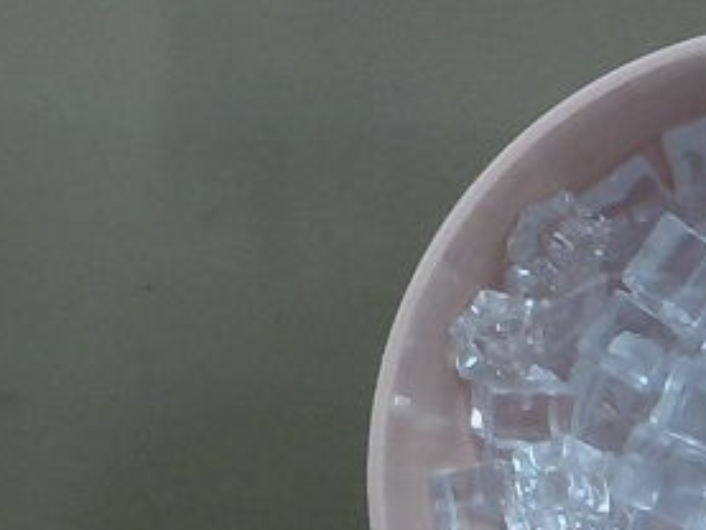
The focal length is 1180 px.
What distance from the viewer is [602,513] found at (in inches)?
11.77

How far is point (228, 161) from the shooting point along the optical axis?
369 mm

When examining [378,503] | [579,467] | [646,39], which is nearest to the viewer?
[378,503]

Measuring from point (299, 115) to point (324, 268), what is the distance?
0.159ft

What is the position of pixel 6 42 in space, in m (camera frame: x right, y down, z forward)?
(-0.111, -0.072, 0.378)

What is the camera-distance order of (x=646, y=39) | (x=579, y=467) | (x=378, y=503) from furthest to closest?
1. (x=646, y=39)
2. (x=579, y=467)
3. (x=378, y=503)

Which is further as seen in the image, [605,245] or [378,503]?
[605,245]

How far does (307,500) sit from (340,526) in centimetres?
1.3

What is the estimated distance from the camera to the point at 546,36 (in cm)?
35.6

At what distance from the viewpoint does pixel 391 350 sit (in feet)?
0.868

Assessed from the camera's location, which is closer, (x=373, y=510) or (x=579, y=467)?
(x=373, y=510)

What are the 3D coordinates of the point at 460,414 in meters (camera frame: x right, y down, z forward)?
(0.028, 0.040, 0.314)

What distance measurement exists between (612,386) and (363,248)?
93 millimetres

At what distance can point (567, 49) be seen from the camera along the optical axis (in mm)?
355

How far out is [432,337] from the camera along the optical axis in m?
0.287

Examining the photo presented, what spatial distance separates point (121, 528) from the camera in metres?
0.375

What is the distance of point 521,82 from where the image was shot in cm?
35.7

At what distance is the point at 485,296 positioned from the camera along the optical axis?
1.021 feet

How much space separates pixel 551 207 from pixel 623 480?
7.2 cm

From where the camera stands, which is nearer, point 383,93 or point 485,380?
point 485,380

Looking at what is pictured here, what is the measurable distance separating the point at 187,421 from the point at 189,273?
4.6 cm

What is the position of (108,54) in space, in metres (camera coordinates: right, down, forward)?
(-0.078, -0.067, 0.374)

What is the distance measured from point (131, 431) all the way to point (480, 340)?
0.126m
